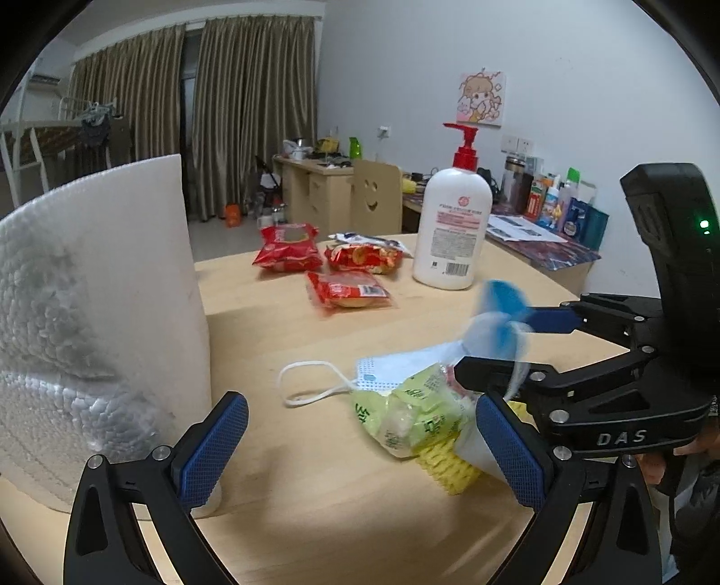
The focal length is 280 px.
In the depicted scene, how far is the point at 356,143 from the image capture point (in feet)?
6.536

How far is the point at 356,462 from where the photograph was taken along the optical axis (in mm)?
147

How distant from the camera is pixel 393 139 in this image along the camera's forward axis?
162.9cm

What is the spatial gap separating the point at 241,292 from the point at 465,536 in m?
0.300

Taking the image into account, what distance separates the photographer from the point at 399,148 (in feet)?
5.197

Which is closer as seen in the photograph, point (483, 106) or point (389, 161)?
point (483, 106)

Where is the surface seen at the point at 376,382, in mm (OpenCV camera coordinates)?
(9, 43, 169)

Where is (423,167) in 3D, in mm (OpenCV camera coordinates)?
(362, -860, 1451)

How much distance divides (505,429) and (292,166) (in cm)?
243.8

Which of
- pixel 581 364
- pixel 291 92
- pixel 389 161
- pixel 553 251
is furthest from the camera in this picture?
pixel 291 92

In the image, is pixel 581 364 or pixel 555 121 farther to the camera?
pixel 555 121

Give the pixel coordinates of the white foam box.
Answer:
[89, 324]

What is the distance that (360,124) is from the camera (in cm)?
193.7

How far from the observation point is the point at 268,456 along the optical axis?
0.143m

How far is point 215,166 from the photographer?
254.4cm

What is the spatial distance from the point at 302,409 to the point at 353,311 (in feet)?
0.402

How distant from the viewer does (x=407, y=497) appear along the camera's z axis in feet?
0.421

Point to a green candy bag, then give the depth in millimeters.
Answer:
(414, 418), 128 millimeters

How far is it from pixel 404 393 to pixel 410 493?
6.0 cm
